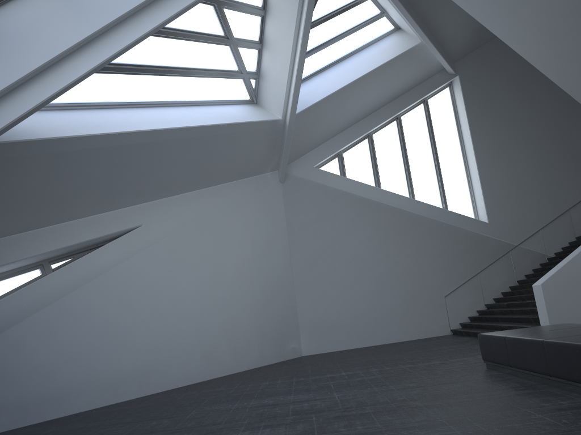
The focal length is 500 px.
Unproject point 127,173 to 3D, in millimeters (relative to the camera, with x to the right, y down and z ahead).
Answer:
(-3441, -943, 10652)

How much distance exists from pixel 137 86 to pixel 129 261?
3.83 meters

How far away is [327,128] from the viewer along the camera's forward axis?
16883 millimetres

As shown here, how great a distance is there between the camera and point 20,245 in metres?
9.08

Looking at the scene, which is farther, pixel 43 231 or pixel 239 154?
pixel 239 154

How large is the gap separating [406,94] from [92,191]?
12561 millimetres

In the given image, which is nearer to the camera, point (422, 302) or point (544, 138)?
point (422, 302)

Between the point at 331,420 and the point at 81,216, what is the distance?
6907 mm

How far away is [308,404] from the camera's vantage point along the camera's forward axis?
7002mm

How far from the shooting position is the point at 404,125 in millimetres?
19054

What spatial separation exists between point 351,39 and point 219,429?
44.5 feet

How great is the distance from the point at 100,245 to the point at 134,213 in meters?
1.01

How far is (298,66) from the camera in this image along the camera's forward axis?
1342cm

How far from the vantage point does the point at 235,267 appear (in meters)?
13.7

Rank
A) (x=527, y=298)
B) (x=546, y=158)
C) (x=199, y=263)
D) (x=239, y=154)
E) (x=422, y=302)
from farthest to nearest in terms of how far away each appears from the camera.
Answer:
(x=546, y=158) > (x=422, y=302) > (x=527, y=298) > (x=239, y=154) > (x=199, y=263)

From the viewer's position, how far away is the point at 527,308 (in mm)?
13440

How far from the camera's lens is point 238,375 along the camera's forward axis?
12043 mm

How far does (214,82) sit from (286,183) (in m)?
4.62

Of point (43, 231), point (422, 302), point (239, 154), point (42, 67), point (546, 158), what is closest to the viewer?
point (42, 67)

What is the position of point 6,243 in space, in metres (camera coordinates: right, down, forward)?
(-5.03, 0.46, 8.91)

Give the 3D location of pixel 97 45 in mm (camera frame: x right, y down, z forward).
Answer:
(-3108, -2778, 8117)

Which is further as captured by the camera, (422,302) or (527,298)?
(422,302)

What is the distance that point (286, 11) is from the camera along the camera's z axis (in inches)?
500
